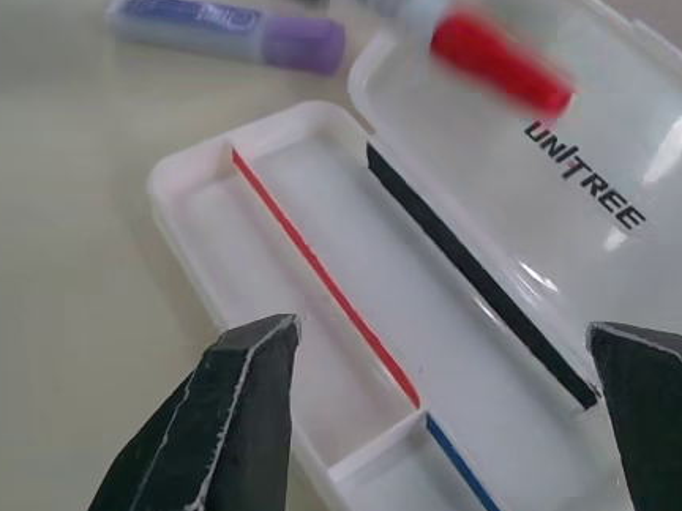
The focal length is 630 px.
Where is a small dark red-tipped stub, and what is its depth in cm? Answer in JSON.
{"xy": [466, 41], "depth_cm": 15.0}
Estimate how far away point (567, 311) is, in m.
0.210
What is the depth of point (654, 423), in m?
0.083
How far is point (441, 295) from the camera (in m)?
0.220
